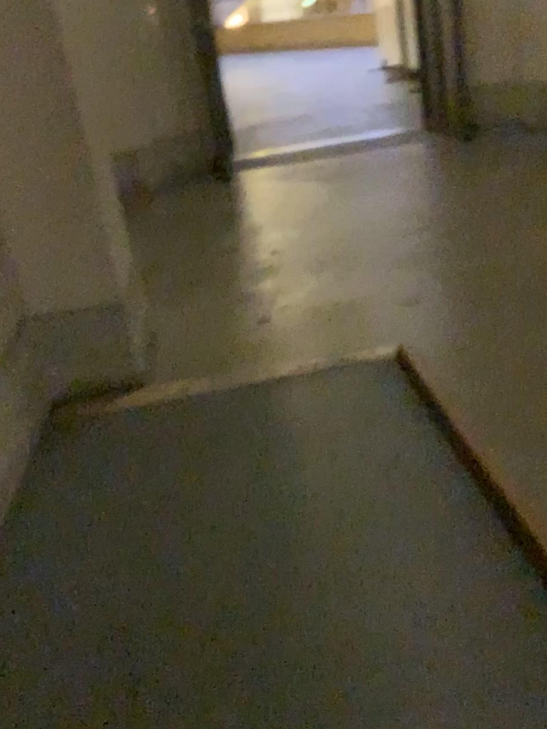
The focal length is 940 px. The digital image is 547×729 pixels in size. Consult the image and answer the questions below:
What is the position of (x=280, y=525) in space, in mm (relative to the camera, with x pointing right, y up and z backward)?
(18, -382, -2273)

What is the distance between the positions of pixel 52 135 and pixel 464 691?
2256mm

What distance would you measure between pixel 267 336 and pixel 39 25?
1.41 metres

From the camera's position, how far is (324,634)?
71.5 inches

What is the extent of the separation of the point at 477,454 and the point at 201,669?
0.96 metres

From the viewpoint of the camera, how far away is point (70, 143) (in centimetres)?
315

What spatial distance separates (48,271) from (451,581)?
1927 millimetres

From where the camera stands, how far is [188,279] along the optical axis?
14.8 ft

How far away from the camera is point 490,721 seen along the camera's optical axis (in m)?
1.52

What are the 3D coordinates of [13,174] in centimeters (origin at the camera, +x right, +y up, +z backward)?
(-87, 63, -315)

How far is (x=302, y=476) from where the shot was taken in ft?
8.24

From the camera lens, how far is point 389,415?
2800 mm

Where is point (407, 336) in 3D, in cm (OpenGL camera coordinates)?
(50, 10, -349)

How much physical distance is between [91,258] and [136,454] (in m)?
0.81

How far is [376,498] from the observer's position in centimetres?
232

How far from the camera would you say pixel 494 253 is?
4205mm

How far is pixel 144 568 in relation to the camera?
7.15 feet

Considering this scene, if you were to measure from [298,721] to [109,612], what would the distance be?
585 mm
